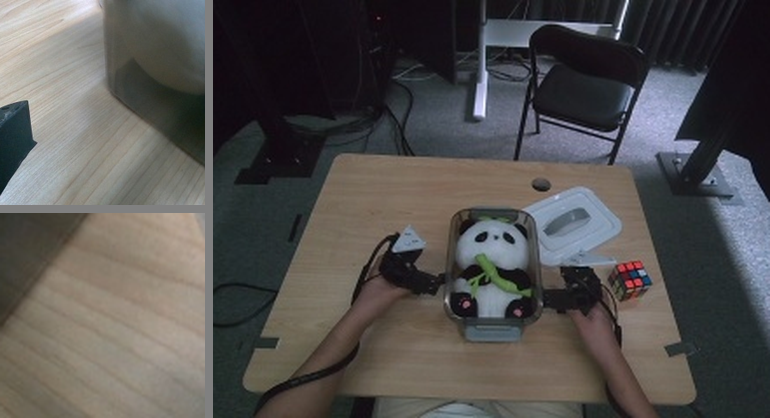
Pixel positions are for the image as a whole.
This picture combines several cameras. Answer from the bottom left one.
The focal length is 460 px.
How far is pixel (x=98, y=397) from me, looking through this camera? Tell me briefly. The photo places pixel (x=98, y=397) at a depth of 13.2 cm.
What's the camera's distance to pixel (x=142, y=338)? Tell me briefly. The range from the camera to pixel (x=142, y=338) is 13.9 cm.
From the camera, how far is pixel (x=174, y=283)? Tell me briefly. The depth at pixel (x=174, y=283) is 14.6 cm.
